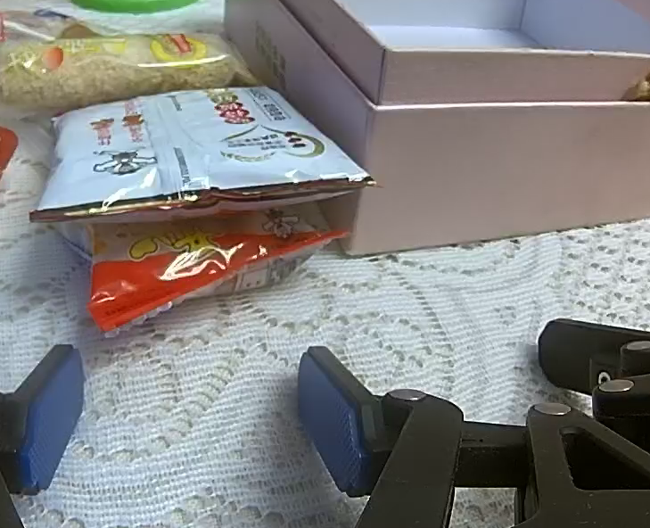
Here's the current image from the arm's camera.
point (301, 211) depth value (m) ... 0.188
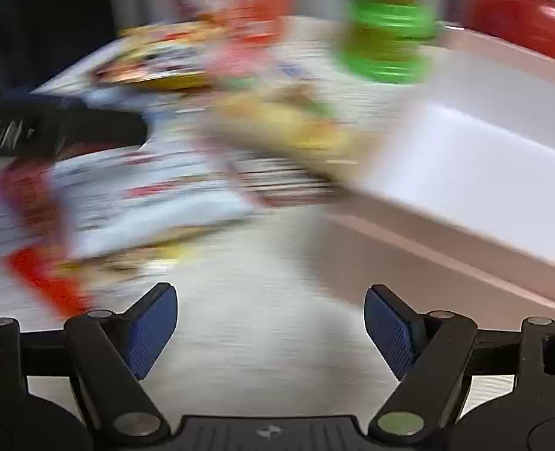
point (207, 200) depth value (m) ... 0.232
